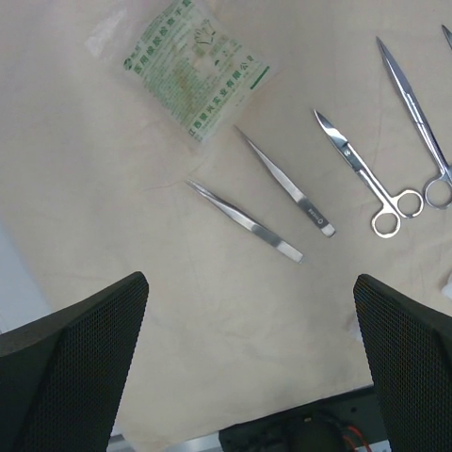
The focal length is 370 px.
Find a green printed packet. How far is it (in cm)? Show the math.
Location: (192, 64)
Endpoints: (148, 24), (238, 108)
Span in pixels = sqrt((238 - 148)^2 + (108 - 24)^2) = 123 px
Physical span: about 8.9 cm
Distance = focal length * physical span / span in pixels = 370 * 8.9 / 123 = 26.8 cm
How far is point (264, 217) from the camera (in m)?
0.329
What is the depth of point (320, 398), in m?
0.400
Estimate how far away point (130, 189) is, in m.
0.314
